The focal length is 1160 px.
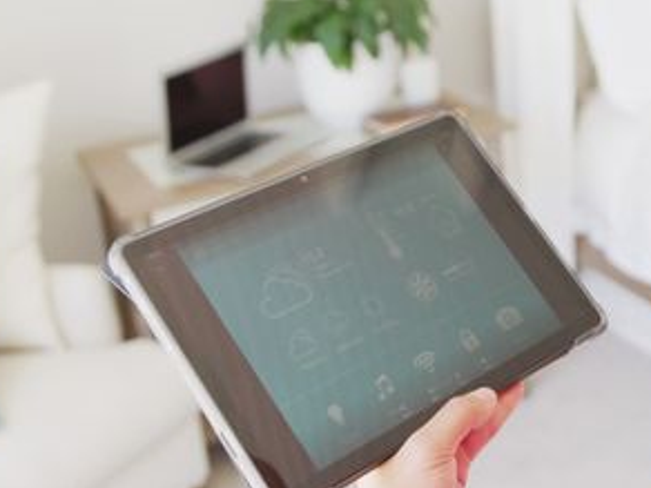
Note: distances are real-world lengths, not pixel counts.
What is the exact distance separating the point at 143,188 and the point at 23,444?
0.58 meters

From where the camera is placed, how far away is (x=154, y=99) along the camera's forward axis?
2.60 metres

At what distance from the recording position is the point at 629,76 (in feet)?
7.82

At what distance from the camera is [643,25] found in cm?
234

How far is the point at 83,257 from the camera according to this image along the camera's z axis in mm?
2648

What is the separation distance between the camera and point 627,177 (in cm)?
239

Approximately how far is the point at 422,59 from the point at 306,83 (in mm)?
276

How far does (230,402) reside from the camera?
76 centimetres

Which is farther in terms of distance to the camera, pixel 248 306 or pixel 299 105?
pixel 299 105

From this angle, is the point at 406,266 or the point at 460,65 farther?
the point at 460,65

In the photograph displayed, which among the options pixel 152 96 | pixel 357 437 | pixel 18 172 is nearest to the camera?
pixel 357 437

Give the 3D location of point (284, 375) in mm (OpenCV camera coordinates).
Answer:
(-27, 87, 782)

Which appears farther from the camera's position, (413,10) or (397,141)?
(413,10)

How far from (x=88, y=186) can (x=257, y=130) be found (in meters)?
0.43

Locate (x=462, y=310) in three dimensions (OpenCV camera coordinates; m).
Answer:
(0.10, 0.05, 0.84)

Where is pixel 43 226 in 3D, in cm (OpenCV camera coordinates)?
(-61, -4, 259)

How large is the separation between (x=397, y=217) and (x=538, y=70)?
1.78 meters

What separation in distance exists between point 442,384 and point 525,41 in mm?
1879

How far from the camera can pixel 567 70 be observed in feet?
8.22

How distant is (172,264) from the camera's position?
797mm

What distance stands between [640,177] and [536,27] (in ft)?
1.41

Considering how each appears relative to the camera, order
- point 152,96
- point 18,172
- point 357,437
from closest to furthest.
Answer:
point 357,437 → point 18,172 → point 152,96

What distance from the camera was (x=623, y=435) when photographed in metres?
2.31
